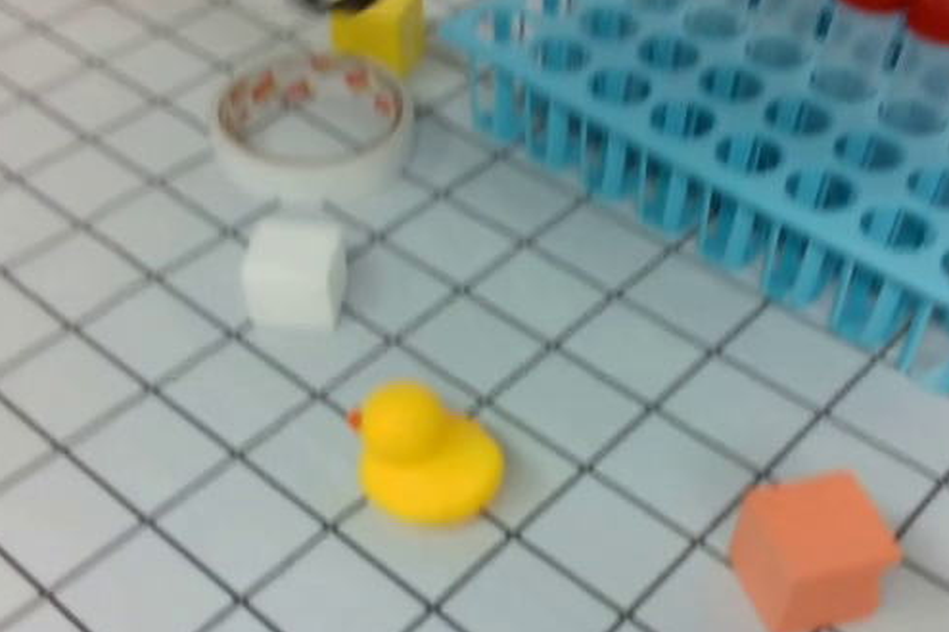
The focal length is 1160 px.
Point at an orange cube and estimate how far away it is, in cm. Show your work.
Location: (811, 550)
Edge pixels: (734, 572), (892, 532)
Span in the image = √((892 − 734)² + (572 − 532)²) = 163 px
Physical span ≈ 5.1 cm
Depth = focal length × physical span ÷ span in the image = 1160 × 5.1 ÷ 163 = 36.3 cm
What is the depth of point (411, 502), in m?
0.383
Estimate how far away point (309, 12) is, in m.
0.602
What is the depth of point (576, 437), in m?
0.424
